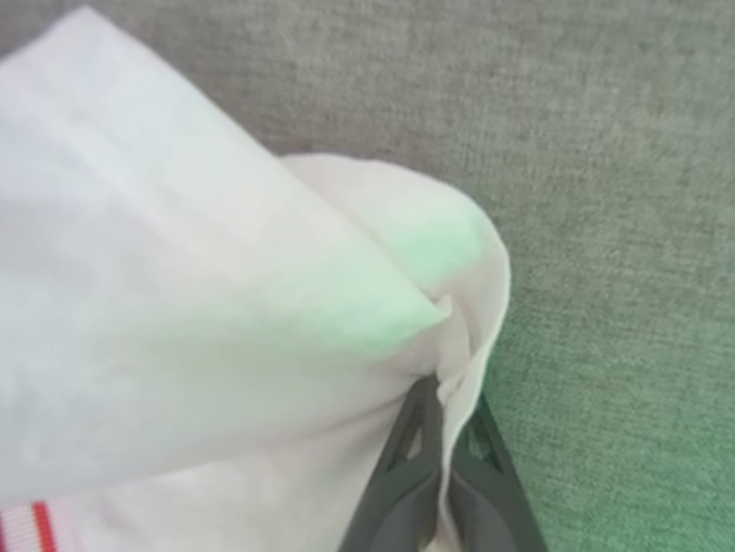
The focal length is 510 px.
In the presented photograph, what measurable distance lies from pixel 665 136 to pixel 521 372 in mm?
44

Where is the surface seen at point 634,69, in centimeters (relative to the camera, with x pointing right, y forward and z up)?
(4.1, 7.6, 3.2)

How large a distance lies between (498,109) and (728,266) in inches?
1.75

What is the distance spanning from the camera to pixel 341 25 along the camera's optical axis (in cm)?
8.7

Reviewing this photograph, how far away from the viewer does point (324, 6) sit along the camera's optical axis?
0.285 feet

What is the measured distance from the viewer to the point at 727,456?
0.078m

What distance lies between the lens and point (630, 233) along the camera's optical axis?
78 mm

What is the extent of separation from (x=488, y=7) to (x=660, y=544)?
0.311ft

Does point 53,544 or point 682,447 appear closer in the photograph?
point 682,447

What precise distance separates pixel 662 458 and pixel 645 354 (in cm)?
1.9

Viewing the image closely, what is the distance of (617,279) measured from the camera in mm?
79

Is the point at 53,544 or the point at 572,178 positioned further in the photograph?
the point at 53,544

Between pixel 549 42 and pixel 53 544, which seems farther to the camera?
pixel 53 544

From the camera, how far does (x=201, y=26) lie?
92 millimetres

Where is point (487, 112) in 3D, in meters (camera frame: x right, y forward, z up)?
(0.019, 0.082, 0.026)

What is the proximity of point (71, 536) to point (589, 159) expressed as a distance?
11.4 centimetres

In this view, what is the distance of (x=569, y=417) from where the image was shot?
0.273 feet

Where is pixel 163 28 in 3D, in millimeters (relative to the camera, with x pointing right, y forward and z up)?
(-34, 94, 42)

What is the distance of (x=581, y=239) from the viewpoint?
0.080m

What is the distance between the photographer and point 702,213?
0.076 m

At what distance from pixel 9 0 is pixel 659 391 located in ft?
0.435
